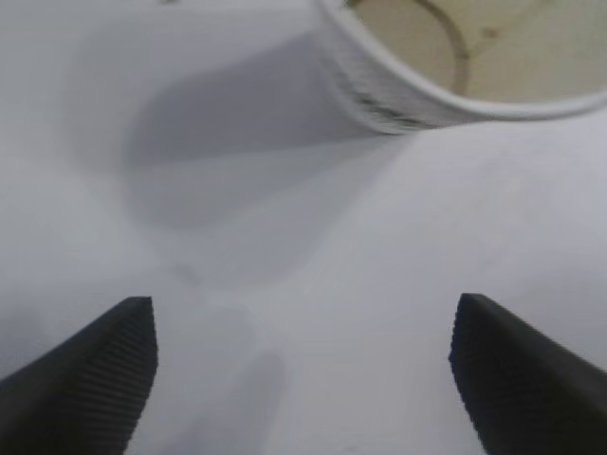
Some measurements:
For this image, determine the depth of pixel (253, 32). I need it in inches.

I'd estimate 9.8 inches.

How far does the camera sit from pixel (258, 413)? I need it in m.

The depth is 0.245 meters.

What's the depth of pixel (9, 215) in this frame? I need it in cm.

It's 24.5 centimeters away.

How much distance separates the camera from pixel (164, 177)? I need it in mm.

I'd say 247 millimeters.

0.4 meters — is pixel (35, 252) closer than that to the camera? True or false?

true

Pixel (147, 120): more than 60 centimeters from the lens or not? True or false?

false

